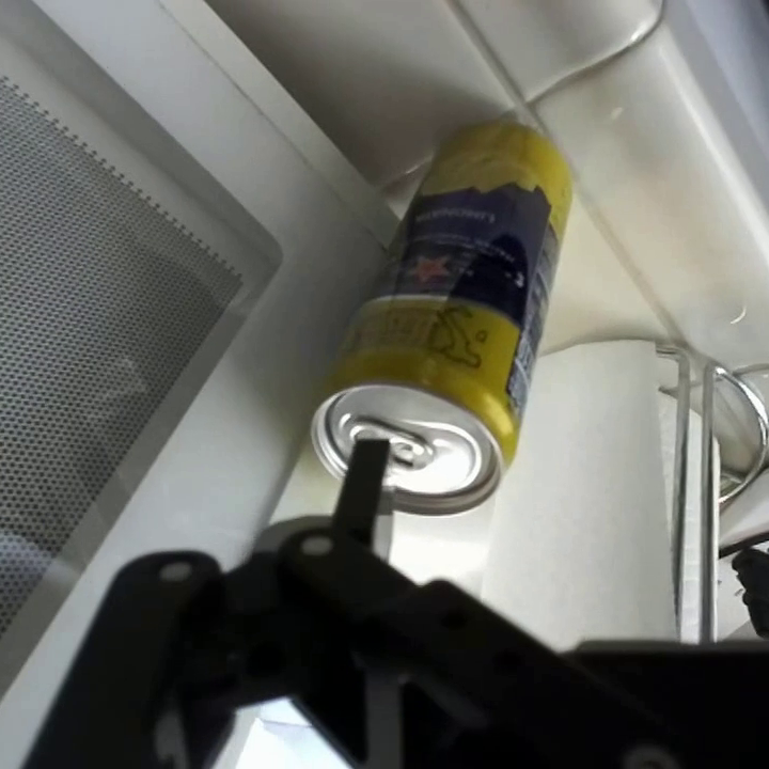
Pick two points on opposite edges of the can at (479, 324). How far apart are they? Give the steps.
Real span ≈ 5.0 cm
Endpoints: (375, 281), (537, 348)
Apparent span = √((537 - 375)² + (348 - 281)²) = 175 px
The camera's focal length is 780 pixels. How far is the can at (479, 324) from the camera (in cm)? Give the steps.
Depth = focal length × real span / apparent span = 780 × 5.0 / 175 = 22.3 cm
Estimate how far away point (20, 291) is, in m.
0.201
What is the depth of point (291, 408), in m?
0.237
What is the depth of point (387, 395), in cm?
19.8
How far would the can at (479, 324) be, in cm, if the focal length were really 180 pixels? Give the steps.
Depth = focal length × real span / apparent span = 180 × 5.0 / 175 = 5.1 cm
